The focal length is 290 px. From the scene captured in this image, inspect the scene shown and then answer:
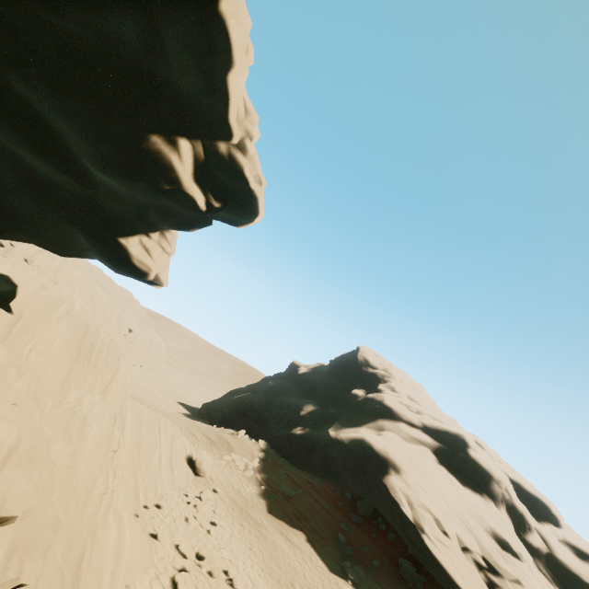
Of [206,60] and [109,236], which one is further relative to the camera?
[109,236]

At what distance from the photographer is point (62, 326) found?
12.4 meters

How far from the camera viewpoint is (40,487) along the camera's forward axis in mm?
6340

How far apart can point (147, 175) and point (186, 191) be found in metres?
1.11

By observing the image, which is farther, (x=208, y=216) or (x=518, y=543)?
(x=518, y=543)

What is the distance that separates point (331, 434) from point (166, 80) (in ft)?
98.5

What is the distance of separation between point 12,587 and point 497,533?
2768 centimetres

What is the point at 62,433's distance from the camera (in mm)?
9859

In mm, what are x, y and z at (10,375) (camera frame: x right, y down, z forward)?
(-6583, 1888, 6828)

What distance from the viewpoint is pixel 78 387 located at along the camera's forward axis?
42.4 ft

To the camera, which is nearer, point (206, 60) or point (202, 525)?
point (206, 60)

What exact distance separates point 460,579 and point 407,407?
63.1ft

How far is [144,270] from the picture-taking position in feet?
36.0

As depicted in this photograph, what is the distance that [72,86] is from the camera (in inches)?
251

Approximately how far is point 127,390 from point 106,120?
59.5ft

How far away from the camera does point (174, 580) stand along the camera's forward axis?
11.1m

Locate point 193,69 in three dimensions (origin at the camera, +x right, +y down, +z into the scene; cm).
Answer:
(-230, -513, 672)

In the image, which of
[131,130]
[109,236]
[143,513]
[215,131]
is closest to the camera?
[131,130]

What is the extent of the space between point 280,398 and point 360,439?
1538 centimetres

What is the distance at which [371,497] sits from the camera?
23.5 m

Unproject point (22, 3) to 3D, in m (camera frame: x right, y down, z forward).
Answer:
(-5.21, -5.58, 5.64)

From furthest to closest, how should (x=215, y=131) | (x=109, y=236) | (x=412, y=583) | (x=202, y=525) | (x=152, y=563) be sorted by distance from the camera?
1. (x=412, y=583)
2. (x=202, y=525)
3. (x=152, y=563)
4. (x=109, y=236)
5. (x=215, y=131)

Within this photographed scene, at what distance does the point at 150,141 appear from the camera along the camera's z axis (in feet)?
24.4
